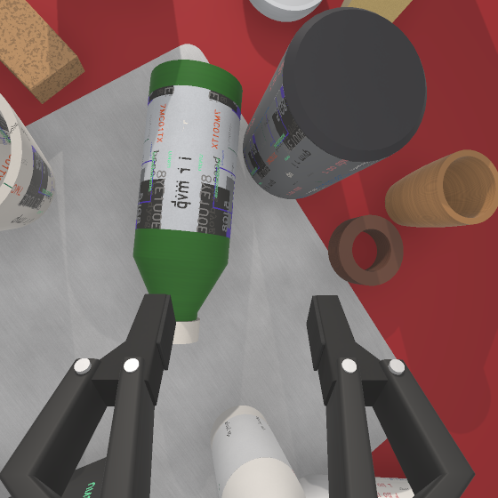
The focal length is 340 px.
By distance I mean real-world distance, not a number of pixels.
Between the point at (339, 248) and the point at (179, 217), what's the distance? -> 122 millimetres
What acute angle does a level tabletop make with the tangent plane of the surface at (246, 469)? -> 90 deg
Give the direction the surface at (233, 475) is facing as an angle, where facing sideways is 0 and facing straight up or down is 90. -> 1 deg
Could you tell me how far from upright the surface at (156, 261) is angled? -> 51 deg
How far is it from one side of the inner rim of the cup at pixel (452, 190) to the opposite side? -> 40 millimetres
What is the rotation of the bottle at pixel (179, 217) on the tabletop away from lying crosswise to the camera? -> 85 deg
